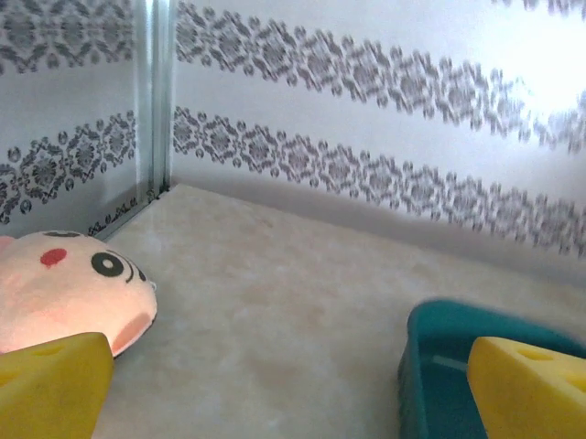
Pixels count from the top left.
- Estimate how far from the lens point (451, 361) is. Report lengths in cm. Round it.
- 32 centimetres
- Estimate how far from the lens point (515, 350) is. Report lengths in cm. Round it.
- 8 centimetres
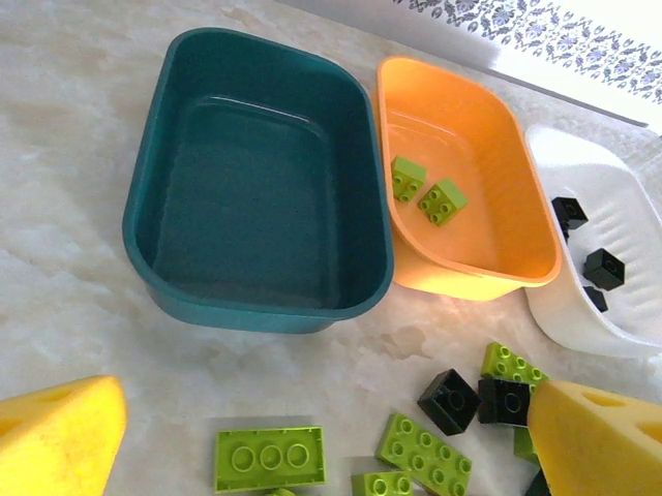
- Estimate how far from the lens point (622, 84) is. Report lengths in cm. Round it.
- 66 centimetres
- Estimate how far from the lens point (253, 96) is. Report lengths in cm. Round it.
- 37 centimetres
